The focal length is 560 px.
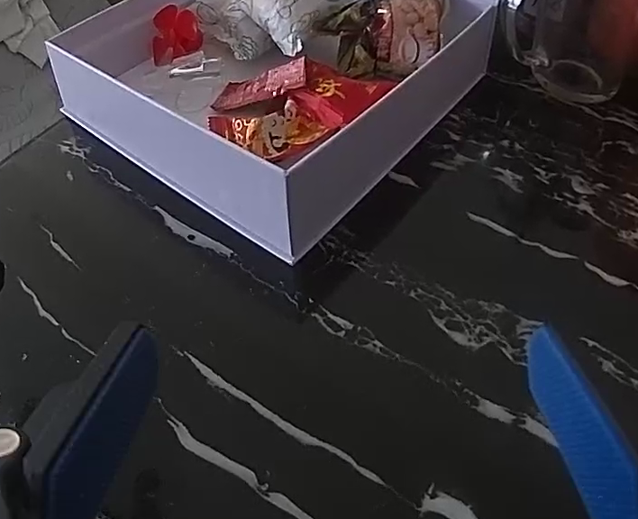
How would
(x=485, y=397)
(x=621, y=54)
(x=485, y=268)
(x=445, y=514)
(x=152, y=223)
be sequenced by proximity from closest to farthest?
1. (x=445, y=514)
2. (x=485, y=397)
3. (x=485, y=268)
4. (x=152, y=223)
5. (x=621, y=54)

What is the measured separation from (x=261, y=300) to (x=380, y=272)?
0.06 metres

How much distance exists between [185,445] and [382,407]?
84mm

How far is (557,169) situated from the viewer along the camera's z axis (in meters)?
0.32

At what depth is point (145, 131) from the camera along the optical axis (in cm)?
29.4

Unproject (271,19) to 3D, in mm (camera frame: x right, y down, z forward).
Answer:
(-33, -158, 342)

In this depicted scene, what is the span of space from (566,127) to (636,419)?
0.31m

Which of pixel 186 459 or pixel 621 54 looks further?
pixel 621 54

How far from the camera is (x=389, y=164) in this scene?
31.6cm

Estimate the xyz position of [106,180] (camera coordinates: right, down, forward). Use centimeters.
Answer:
(-13.0, -4.5, 32.0)

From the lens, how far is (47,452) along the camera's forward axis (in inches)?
2.95

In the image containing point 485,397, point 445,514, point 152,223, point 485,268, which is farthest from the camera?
point 152,223

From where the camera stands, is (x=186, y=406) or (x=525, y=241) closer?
(x=186, y=406)

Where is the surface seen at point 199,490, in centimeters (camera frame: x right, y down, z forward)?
(-4.8, 9.4, 20.6)

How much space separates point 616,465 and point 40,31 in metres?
1.00

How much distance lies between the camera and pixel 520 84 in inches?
14.95

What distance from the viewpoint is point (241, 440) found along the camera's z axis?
22.1cm

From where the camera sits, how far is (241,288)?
26.9 centimetres

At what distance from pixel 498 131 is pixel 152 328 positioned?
24.6cm

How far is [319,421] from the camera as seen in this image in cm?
22.5

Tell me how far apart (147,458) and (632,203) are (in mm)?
297

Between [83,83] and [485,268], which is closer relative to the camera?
[485,268]

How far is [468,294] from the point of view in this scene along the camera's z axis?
0.26 metres
